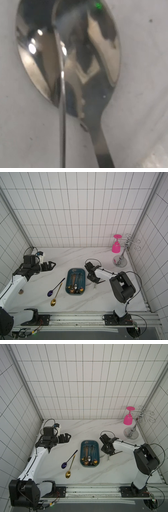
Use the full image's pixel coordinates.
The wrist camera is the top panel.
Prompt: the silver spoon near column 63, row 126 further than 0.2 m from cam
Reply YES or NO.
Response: NO

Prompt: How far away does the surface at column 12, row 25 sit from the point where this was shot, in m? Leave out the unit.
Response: 0.088

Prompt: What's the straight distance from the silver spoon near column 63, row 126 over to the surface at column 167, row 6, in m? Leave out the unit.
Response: 0.058

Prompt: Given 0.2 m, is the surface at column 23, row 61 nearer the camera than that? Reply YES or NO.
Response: YES

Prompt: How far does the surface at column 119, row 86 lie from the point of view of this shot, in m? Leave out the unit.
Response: 0.092

